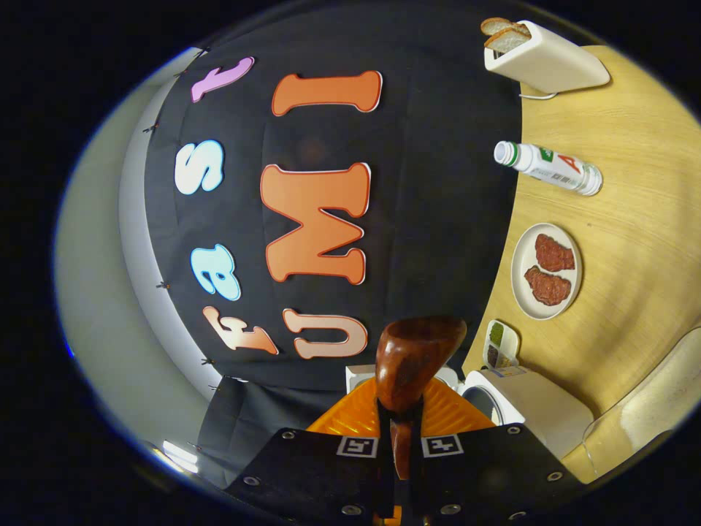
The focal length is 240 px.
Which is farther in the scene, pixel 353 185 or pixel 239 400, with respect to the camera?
pixel 239 400

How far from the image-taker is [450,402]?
9.0 centimetres

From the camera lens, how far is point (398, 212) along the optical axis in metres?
0.572

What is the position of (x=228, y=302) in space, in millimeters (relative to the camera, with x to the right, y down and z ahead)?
(-454, 157, 768)

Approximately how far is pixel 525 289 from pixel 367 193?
1.501ft

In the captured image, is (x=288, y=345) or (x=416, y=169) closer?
(x=416, y=169)

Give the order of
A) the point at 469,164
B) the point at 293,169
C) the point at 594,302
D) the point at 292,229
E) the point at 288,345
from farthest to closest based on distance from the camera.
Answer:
the point at 288,345 > the point at 292,229 > the point at 293,169 > the point at 469,164 > the point at 594,302

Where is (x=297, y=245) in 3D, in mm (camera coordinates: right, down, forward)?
(-151, -57, 648)

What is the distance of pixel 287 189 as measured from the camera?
1.895 ft

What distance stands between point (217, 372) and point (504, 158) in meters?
1.291

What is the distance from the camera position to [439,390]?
0.336ft

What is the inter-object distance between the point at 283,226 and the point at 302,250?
3.79 inches

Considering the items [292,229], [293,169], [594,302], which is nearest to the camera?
[594,302]

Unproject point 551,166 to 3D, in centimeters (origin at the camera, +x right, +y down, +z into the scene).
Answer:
(25.3, -15.2, 19.6)

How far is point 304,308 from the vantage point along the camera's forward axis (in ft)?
2.452

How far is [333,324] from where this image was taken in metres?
0.767

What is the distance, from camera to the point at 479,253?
1.948ft

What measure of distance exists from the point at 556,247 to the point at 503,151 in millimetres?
243

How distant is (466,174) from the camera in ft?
1.622

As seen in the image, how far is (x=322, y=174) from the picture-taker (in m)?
0.548

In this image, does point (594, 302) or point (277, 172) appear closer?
point (594, 302)

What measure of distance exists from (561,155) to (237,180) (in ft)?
2.403

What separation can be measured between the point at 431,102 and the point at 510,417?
73.5 cm
